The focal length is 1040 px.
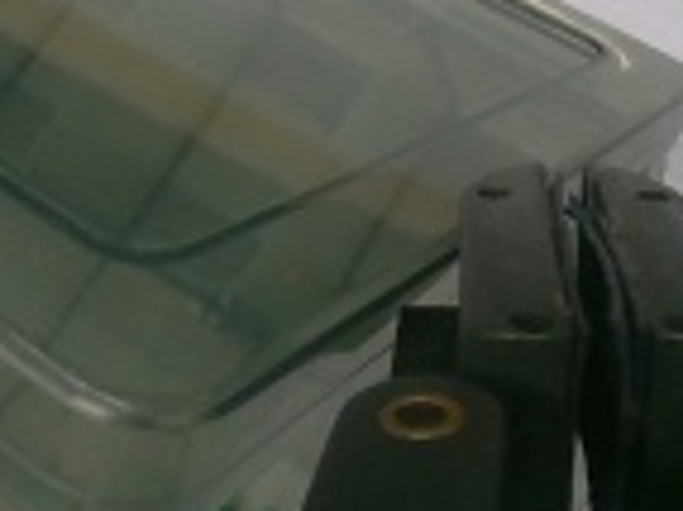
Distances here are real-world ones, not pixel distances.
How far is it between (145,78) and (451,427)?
6.79 inches

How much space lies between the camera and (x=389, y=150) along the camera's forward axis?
20.9cm

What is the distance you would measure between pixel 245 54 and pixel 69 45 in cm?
3.9

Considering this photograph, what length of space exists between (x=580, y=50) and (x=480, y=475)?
6.62 inches

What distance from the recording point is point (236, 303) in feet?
0.666

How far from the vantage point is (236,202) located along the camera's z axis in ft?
0.702

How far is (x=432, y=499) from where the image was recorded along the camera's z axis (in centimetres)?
6.5

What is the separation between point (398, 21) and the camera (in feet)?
0.737

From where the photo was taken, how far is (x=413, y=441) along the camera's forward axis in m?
0.071

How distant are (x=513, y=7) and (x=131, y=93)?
0.085 meters

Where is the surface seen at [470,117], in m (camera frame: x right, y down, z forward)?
(0.026, -0.028, 0.208)

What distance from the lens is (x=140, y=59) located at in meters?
0.232

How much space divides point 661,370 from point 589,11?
16.0 centimetres

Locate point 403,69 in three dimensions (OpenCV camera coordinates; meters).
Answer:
(0.014, -0.039, 0.218)

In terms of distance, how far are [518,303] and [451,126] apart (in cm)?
12.7

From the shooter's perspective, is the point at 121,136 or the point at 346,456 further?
the point at 121,136

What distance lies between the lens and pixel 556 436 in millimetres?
79

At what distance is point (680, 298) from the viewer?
0.082m

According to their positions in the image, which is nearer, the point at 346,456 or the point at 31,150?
the point at 346,456

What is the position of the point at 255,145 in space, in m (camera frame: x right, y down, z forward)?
(-0.017, -0.023, 0.218)
